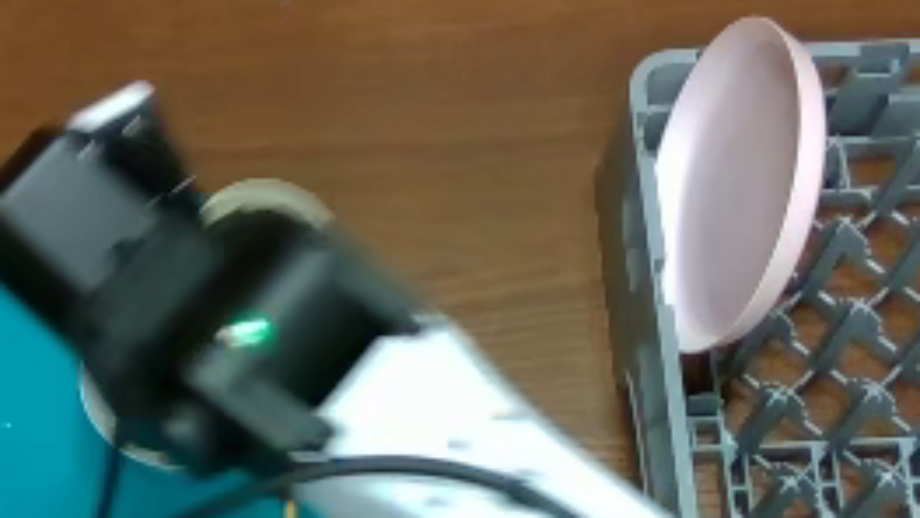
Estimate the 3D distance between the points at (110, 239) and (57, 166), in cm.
3.0
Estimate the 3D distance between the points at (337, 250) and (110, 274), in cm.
8.0
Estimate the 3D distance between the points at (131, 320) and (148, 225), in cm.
3.3
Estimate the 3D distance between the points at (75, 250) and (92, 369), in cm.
13.9
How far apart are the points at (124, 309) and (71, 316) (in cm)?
3.0
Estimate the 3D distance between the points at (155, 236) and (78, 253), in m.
0.03
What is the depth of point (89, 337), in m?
0.56
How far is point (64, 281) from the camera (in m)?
0.56
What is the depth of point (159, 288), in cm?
54.6
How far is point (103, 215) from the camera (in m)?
0.54
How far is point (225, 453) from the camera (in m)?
0.51
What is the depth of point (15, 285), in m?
0.56
